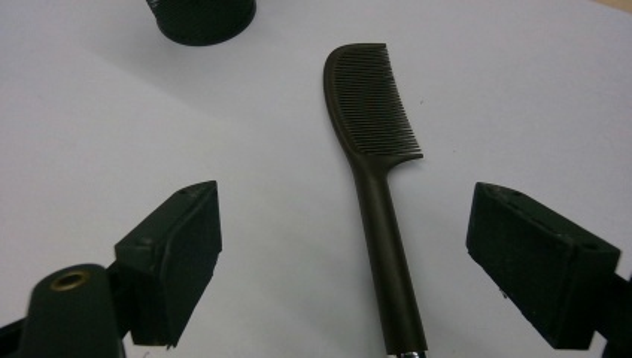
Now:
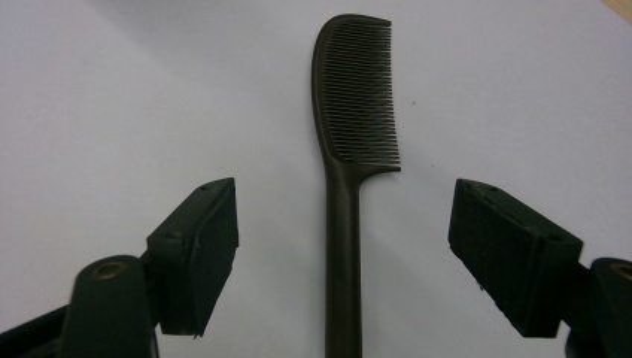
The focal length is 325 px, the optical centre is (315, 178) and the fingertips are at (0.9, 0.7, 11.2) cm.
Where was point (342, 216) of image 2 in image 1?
[375, 201]
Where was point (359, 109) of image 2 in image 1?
[373, 112]
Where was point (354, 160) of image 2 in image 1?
[376, 152]
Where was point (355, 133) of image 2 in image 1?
[373, 131]
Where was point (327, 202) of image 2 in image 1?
[358, 194]
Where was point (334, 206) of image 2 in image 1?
[365, 196]
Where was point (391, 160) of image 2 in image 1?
[412, 149]
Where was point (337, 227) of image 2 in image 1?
[372, 216]
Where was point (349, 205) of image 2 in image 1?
[379, 194]
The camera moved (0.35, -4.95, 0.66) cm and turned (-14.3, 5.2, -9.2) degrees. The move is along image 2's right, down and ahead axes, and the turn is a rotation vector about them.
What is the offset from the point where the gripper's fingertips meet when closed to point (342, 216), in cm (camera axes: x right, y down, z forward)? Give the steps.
In image 1: (375, 201)
Lens distortion: small
Corrected for the turn = (375, 201) rotated by (14.3, -5.2, 9.2) degrees = (347, 127)
Disparity in y = 127 − 216 = -89 px
Pixels from centre = 127 − 178 = -51 px
Depth = (focal length × move down − pixels from centre × move ahead) ÷ disparity = (325 × (-4.95) − (-51) × 0.66) ÷ (-89) = (-1608.75 − (-33.66)) ÷ (-89) = -1575.09 ÷ (-89) = 17.7 cm
Right of the camera = (x − centre x) × depth ÷ focal length = (342 − 315) × 17.7 ÷ 325 = 1.5 cm
Down from the camera = (y − centre y) × depth ÷ focal length = (216 − 178) × 17.7 ÷ 325 = 2.1 cm
Offset = (right, down, depth) − fingertips = (1.5, 2.1, 17.7) − (0.9, 0.7, 11.2) = (0.6, 1.4, 6.5) cm
Would the fingertips close on that exact spot? no
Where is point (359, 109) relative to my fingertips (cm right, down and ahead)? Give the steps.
In image 1: (373, 112)
Lens distortion: small
Corrected for the turn = (373, 112) rotated by (14.3, -5.2, 9.2) degrees = (364, 32)
Disparity in y = 32 − 109 = -77 px
Pixels from centre = 32 − 178 = -146 px
Depth = (focal length × move down − pixels from centre × move ahead) ÷ disparity = (325 × (-4.95) − (-146) × 0.66) ÷ (-77) = (-1608.75 − (-96.36)) ÷ (-77) = -1512.39 ÷ (-77) = 19.6 cm
Right of the camera = (x − centre x) × depth ÷ focal length = (359 − 315) × 19.6 ÷ 325 = 2.7 cm
Down from the camera = (y − centre y) × depth ÷ focal length = (109 − 178) × 19.6 ÷ 325 = -4.2 cm
Offset = (right, down, depth) − fingertips = (2.7, -4.2, 19.6) − (0.9, 0.7, 11.2) = (1.8, -4.9, 8.4) cm
Would the fingertips close on that exact spot? no
